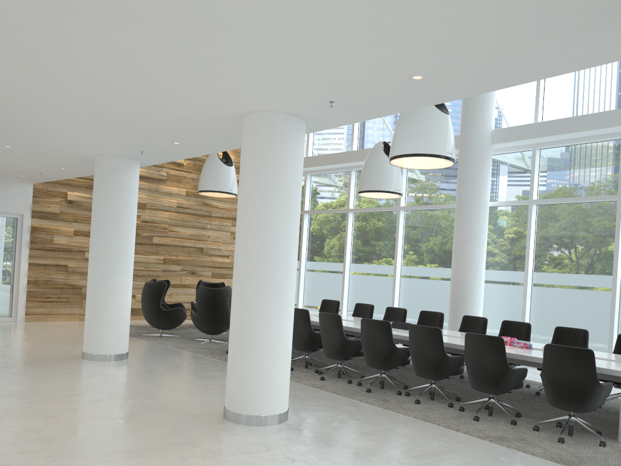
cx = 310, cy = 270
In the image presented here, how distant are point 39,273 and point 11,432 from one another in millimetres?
8445

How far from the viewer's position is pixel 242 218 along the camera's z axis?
5386 mm

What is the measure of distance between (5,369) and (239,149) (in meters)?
9.97

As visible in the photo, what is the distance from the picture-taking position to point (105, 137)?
6.92 metres

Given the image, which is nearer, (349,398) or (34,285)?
(349,398)

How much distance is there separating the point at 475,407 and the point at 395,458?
237 cm

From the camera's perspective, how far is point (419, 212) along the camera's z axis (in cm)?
1253

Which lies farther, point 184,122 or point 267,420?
point 184,122

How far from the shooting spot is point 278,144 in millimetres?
5293

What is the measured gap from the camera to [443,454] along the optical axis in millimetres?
4799

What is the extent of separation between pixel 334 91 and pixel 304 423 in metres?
3.23

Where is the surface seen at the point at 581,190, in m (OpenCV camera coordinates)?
(5.01, -1.48, 9.93)

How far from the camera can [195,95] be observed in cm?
495

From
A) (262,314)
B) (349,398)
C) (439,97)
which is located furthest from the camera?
(349,398)

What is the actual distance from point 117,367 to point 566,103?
9225 mm

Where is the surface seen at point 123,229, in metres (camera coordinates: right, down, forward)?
(-2.83, -0.62, 8.14)

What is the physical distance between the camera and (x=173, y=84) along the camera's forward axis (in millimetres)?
4686

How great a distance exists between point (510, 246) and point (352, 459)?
7.67 metres

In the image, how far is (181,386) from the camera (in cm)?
678

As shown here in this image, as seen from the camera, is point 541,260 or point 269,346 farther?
point 541,260

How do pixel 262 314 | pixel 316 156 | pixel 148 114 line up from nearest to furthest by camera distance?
pixel 262 314, pixel 148 114, pixel 316 156

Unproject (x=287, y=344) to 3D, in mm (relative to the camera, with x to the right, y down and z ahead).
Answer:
(-236, 749, 5444)

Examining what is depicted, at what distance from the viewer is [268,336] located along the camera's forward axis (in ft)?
17.4
